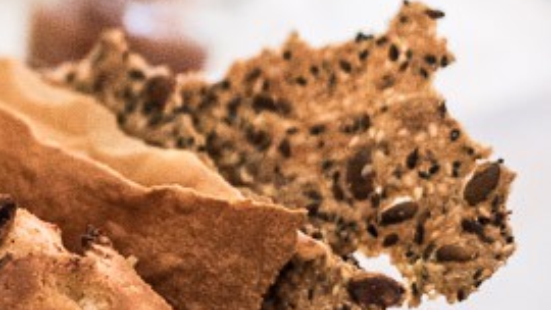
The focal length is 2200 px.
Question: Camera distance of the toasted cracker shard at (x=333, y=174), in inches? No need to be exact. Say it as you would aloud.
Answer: twenty-one inches

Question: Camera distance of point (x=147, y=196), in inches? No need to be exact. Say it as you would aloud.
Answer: twenty inches

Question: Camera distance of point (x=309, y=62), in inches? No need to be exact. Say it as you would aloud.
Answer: twenty-two inches

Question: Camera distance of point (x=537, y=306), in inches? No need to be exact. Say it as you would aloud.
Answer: twenty-six inches

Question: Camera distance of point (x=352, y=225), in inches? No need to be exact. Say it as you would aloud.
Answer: twenty-one inches

